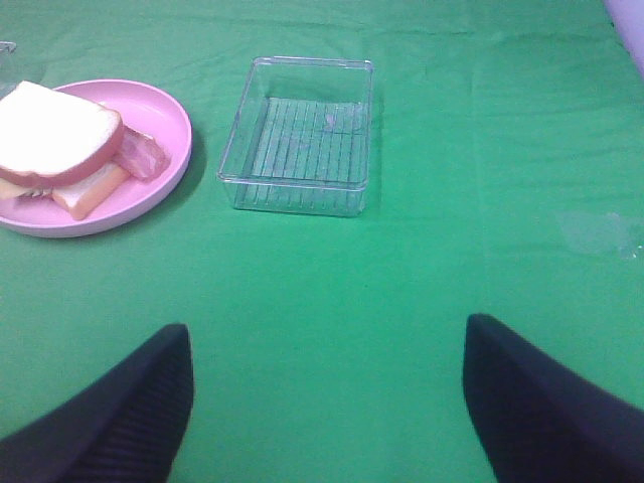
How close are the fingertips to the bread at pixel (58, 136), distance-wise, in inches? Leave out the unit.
16.3
